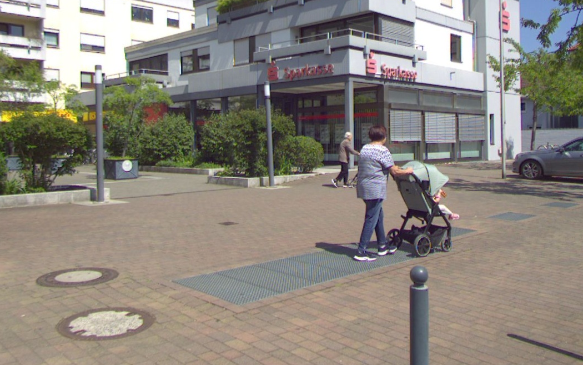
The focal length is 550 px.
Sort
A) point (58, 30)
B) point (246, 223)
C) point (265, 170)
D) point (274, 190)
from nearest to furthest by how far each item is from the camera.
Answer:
point (246, 223)
point (274, 190)
point (265, 170)
point (58, 30)

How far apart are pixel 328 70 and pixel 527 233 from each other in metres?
13.7

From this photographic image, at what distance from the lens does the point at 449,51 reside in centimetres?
2679

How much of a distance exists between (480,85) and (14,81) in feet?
90.8

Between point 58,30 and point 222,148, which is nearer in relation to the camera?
point 222,148

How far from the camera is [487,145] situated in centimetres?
2862

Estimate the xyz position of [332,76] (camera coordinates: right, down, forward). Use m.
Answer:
(1.56, -3.93, 21.16)

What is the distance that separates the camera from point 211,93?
26207 millimetres

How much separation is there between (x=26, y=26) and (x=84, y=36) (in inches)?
161

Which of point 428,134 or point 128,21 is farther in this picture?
point 128,21

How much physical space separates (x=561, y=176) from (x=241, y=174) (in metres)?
10.5

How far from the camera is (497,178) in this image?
17367mm

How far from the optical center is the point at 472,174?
61.4 ft

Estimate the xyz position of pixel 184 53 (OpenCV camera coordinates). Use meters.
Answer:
(-6.21, -7.17, 31.21)

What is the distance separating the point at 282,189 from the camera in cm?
1512

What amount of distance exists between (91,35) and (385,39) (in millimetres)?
25095

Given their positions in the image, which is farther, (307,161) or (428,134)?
(428,134)

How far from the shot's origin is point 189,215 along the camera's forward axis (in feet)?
31.6

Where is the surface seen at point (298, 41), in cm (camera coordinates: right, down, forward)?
(34, -639, 2561)

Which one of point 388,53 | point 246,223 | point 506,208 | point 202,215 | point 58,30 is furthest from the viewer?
point 58,30

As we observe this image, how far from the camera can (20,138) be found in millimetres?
12110

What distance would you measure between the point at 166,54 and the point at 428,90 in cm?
1612

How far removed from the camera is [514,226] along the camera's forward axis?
29.4ft
